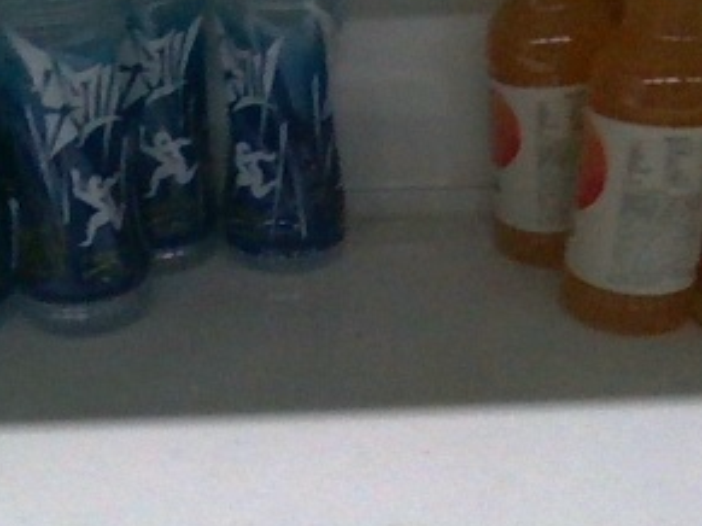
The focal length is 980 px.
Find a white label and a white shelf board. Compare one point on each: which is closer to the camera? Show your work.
White label: pixel (647, 177), depth ≈ 43.3 cm
White shelf board: pixel (358, 519), depth ≈ 36.4 cm
Comparison: 36.4 < 43.3
Closer: white shelf board
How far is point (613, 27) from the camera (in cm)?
47.4
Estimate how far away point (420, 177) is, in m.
0.587
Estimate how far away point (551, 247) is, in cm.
52.7
